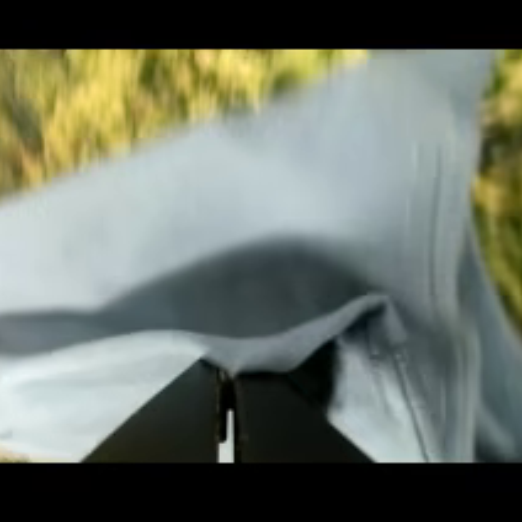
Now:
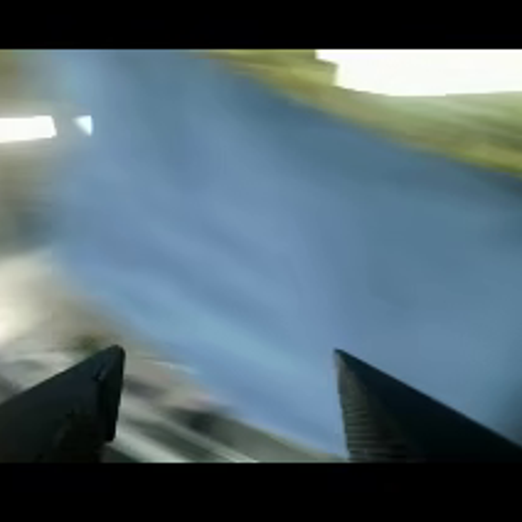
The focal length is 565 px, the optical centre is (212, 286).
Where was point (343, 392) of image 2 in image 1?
on the gripper
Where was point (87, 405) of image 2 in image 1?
on the gripper
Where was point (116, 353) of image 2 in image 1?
on the gripper
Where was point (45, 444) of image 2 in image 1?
on the gripper
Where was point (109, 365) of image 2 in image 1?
on the gripper
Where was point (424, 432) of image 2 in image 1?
on the gripper
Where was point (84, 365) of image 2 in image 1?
on the gripper
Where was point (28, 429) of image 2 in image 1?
on the gripper
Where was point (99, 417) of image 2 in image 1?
on the gripper
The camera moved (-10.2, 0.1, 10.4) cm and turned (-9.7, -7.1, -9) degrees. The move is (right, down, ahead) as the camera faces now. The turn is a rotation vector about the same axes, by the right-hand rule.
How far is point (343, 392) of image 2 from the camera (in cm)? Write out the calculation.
In image 1: it moves with the camera, so can't triangulate
Estimated depth ≈ 15.7 cm
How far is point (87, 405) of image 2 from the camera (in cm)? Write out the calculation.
In image 1: it moves with the camera, so can't triangulate
Estimated depth ≈ 13.4 cm
